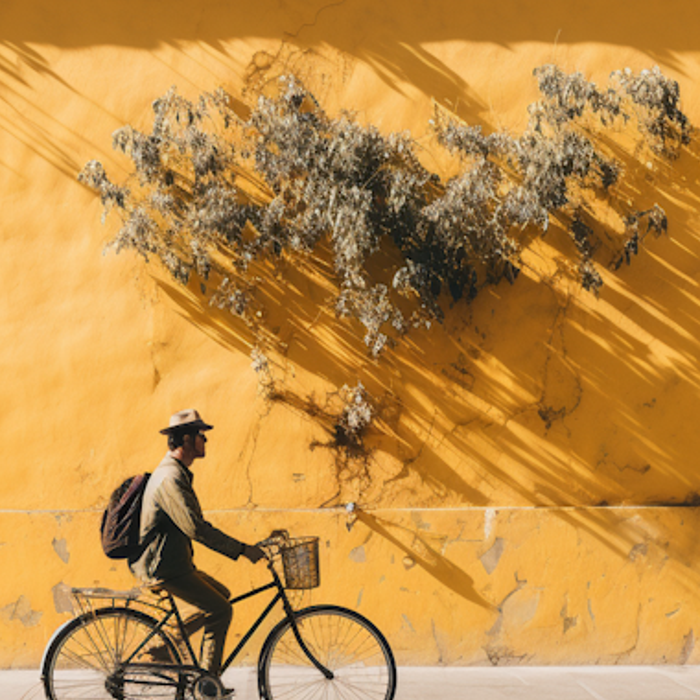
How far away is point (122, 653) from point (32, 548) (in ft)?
7.33

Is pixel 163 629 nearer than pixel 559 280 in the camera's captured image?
Yes

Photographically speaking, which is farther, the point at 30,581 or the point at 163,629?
the point at 30,581

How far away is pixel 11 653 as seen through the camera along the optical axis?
8128 mm

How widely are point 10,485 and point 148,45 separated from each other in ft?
12.1

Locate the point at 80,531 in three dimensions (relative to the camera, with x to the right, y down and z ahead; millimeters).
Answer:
(-2098, 1410, 8210)

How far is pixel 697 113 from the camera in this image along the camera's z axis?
28.7 feet

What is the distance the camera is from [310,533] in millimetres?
8370

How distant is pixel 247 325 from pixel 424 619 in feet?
8.72

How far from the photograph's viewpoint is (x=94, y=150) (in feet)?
27.6

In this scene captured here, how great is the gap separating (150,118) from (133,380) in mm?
2108

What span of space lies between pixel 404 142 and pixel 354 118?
48 centimetres

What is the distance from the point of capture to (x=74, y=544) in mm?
8203

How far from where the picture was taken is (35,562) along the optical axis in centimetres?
817

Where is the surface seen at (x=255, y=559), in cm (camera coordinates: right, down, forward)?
(-54, 118, 606)

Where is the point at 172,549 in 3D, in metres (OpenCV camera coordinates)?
(-1.05, 1.17, 6.26)

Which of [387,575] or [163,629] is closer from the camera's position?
[163,629]

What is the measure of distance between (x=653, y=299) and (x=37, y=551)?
5.22 meters

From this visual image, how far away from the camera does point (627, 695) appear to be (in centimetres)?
752

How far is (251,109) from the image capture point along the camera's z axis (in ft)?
28.0

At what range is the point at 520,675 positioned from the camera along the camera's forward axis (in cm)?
814
